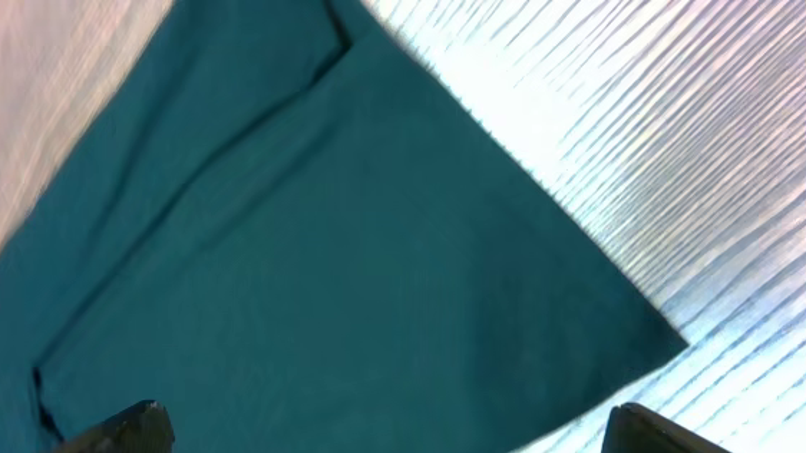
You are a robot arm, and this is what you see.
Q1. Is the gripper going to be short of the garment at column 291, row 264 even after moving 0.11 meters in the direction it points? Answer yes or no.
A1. Yes

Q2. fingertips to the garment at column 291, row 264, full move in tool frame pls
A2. 0.064 meters left; 0.060 meters down; 0.203 meters forward

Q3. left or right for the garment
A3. left

